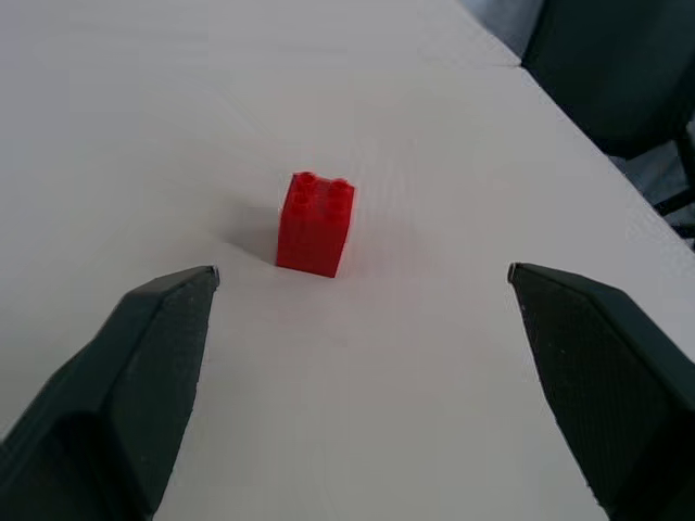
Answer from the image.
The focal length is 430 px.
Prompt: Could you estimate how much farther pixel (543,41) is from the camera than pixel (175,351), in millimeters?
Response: 763 mm

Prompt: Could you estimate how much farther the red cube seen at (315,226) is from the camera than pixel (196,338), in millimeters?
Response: 106 mm

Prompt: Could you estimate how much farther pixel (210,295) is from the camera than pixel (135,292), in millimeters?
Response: 25 mm

